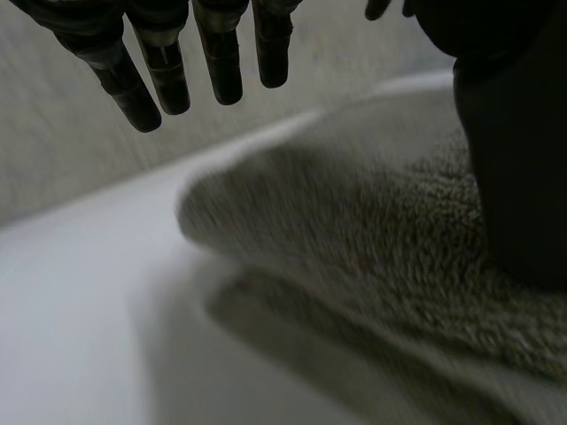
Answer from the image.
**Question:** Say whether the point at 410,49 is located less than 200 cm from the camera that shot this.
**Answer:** yes

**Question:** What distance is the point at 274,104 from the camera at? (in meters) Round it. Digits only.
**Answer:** 0.72

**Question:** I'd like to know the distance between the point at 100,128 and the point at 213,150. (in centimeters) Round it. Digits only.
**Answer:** 19

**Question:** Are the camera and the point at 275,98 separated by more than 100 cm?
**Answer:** no

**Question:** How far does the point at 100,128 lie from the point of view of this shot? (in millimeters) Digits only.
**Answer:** 569

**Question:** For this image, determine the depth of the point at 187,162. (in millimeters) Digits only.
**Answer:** 606

